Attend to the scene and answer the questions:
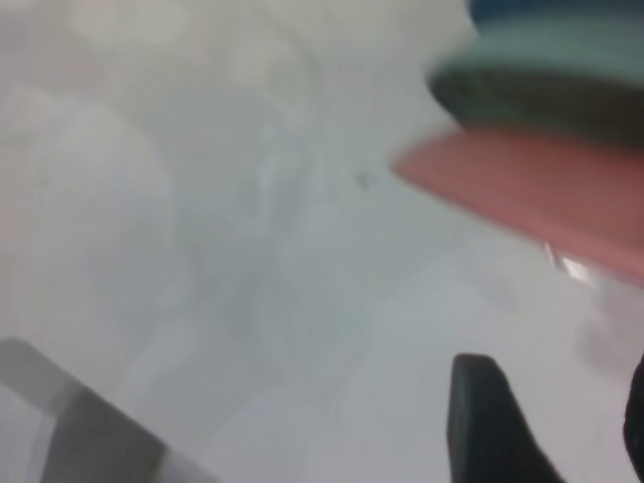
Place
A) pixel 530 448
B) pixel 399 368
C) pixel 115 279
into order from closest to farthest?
pixel 530 448
pixel 399 368
pixel 115 279

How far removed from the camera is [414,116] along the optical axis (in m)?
0.367

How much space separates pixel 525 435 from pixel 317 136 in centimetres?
32.1

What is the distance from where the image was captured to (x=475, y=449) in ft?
0.296

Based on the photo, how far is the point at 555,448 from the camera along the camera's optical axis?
0.328 metres

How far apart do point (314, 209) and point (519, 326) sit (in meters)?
0.145

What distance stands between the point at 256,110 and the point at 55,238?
215 millimetres

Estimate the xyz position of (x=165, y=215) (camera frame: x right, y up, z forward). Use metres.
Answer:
(-0.112, 0.023, 0.457)

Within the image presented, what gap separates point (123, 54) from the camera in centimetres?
48.0

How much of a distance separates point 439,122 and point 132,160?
24.2cm

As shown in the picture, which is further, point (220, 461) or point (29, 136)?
point (29, 136)

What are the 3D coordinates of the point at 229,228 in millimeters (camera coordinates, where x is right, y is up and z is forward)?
(-61, 13, 429)

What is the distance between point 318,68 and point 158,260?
0.184 meters

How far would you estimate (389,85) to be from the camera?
375mm

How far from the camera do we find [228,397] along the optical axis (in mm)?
427

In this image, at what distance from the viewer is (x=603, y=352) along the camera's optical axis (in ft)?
1.040

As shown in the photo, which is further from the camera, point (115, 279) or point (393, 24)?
point (115, 279)

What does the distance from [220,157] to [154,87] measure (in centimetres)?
8.5

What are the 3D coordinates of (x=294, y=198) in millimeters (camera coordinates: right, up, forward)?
(-15, 32, 405)

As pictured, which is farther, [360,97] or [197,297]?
[197,297]

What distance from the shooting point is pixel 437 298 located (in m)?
0.358

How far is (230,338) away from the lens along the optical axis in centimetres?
42.7

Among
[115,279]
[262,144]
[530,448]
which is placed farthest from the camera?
[115,279]
